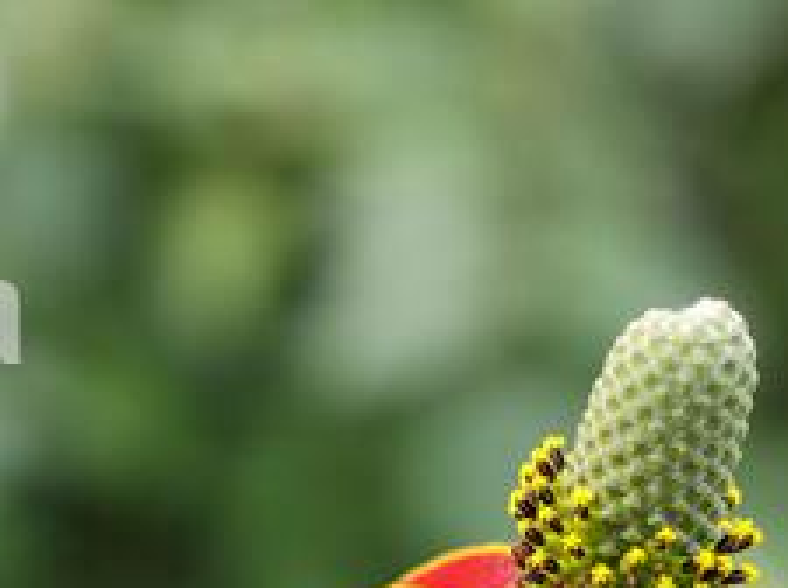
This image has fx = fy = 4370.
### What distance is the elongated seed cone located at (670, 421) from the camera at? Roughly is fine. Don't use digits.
nineteen centimetres

